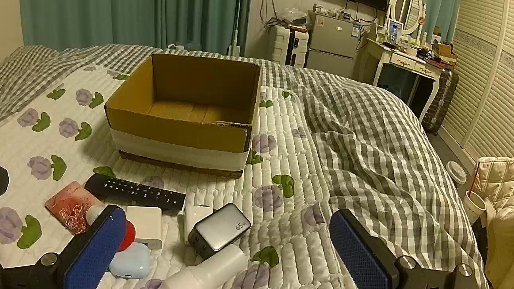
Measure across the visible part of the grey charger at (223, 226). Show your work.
True span: about 7.5 cm
Endpoints: (191, 247), (244, 214)
Apparent span = sqrt((244 - 191)^2 + (247 - 214)^2) = 62 px
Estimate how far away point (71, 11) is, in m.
1.063
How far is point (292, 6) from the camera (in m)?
1.945
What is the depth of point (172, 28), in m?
2.241
